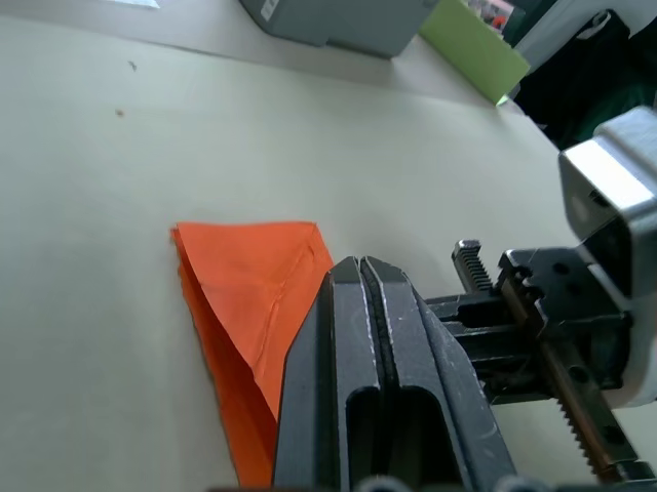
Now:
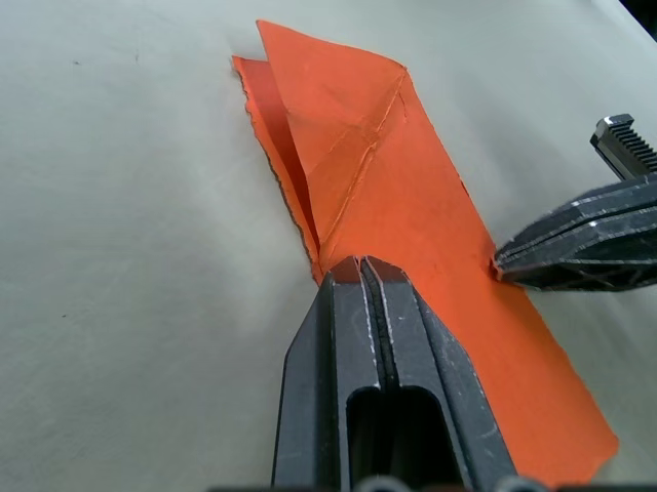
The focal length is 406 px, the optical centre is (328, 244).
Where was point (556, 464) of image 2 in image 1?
out of view
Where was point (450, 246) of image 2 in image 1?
hidden
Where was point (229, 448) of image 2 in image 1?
out of view
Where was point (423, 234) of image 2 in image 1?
hidden
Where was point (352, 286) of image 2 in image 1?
on the gripper
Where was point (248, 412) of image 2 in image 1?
out of view
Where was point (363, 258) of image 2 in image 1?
on the gripper
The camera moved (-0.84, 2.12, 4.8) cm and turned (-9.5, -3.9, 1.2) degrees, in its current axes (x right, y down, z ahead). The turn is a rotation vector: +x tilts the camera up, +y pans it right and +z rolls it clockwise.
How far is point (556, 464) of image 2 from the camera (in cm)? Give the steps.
Match in image 1: out of view, so can't triangulate
Estimated depth ~ 10.4 cm
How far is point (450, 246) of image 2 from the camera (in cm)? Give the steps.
Match in image 1: hidden, so can't triangulate
Estimated depth ~ 12.6 cm
